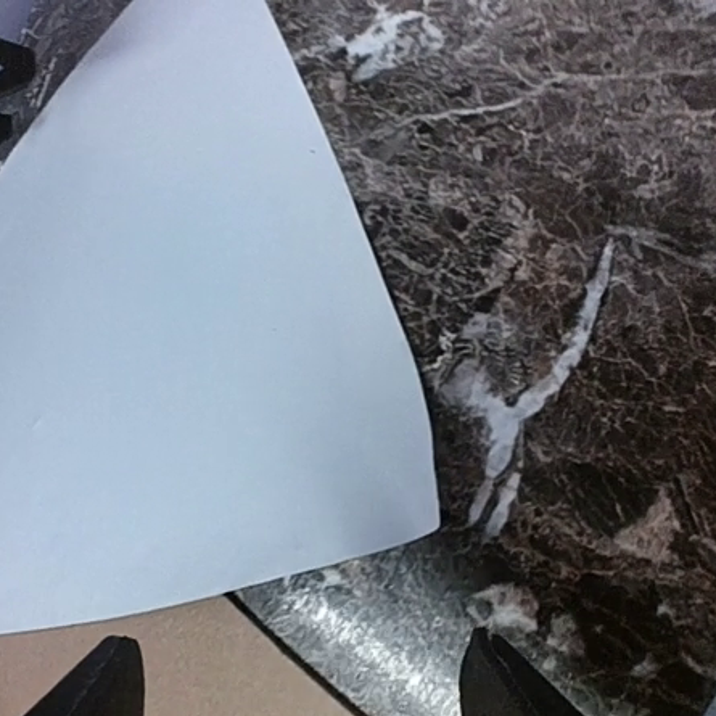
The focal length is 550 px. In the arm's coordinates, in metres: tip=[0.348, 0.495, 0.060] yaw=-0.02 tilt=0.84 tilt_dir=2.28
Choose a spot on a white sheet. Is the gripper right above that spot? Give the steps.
White sheet: at (177, 409)
Where the gripper would land: (402, 617)
Gap right in the picture ≈ -0.079 m
Gap up in the picture ≈ 0.056 m
Picture right, in the arm's axes = (cos(yaw), sin(yaw)) = (cos(-0.02), sin(-0.02)) = (1.000, -0.020)
Picture up, in the arm's axes = (-sin(yaw), cos(yaw)) = (0.020, 1.000)
Move = gap right × picture right + gap up × picture up = -0.079 × (1.000, -0.020) + 0.056 × (0.020, 1.000) = (-0.078, 0.058) m
New position = tip + move = (0.348, 0.495) + (-0.078, 0.058) = (0.270, 0.553) m
Length of the move = √((-0.078)² + 0.058²) = 0.097 m
Lined up (within 0.02 m)? 0.097 ≥ 0.02, so no
